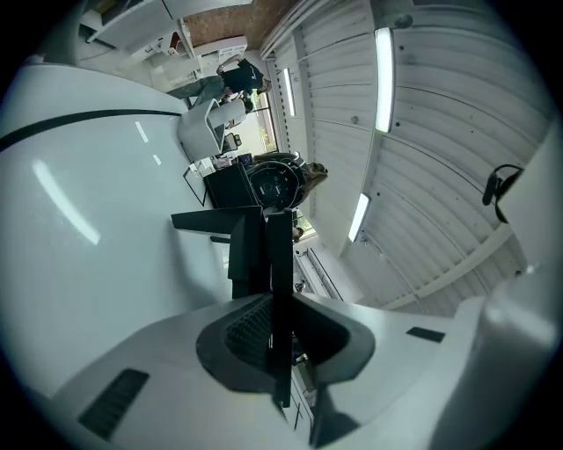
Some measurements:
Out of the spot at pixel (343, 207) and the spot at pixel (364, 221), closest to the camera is the spot at pixel (364, 221).
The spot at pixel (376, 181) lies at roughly 1.94 m from the camera.
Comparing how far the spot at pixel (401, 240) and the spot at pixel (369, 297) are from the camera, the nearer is the spot at pixel (401, 240).
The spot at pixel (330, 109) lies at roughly 2.10 m from the camera.
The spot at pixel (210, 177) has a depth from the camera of 0.27 m.
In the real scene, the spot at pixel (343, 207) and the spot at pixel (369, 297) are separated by 2.58 m, point to point.
